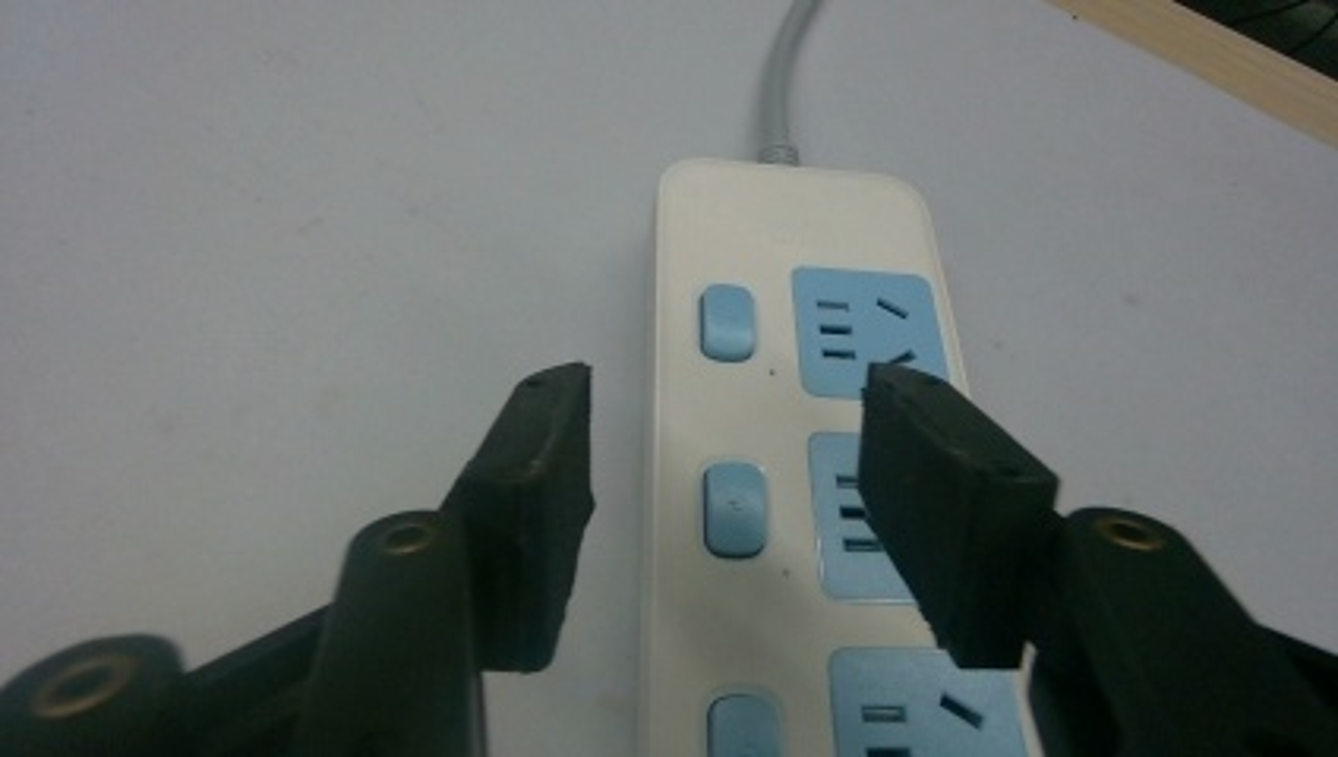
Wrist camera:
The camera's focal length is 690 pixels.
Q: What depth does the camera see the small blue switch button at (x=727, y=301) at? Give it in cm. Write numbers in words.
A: Fifteen centimetres
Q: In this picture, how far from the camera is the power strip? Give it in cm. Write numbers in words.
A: Twelve centimetres
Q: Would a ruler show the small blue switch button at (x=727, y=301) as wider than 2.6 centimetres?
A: No
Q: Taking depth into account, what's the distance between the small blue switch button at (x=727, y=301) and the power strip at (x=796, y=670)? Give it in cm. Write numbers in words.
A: Eight centimetres
